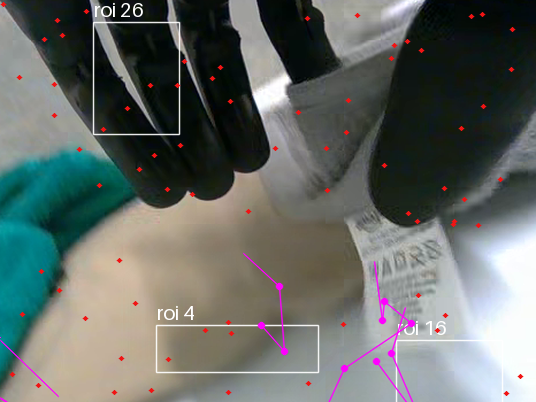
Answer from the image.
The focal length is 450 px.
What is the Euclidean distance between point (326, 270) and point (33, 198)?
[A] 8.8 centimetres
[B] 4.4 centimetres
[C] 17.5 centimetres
C
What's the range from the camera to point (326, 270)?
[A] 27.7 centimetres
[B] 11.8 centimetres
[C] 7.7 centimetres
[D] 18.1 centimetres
D
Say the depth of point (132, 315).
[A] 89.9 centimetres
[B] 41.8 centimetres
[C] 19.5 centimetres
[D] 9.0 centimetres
C
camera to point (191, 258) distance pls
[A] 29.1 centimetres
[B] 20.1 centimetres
B
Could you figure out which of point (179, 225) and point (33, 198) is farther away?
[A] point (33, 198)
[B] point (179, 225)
A
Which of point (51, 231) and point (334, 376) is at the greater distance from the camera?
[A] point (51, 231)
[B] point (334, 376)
A
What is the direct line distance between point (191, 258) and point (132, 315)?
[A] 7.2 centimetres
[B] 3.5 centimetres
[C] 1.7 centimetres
B
